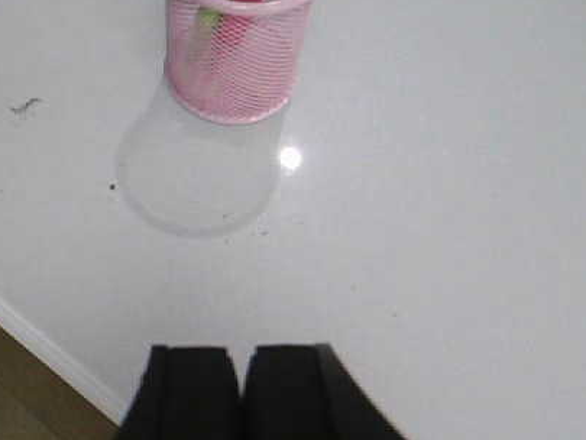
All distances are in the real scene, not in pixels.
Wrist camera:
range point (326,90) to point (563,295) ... 7.0 inches
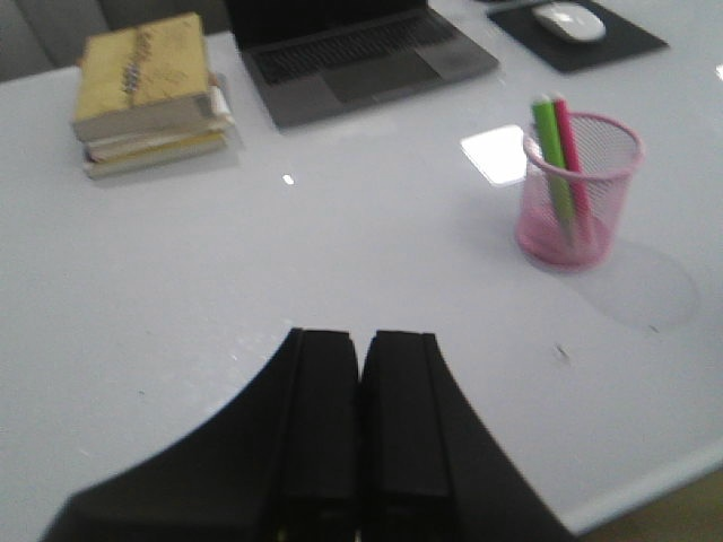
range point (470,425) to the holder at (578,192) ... 14.1 inches
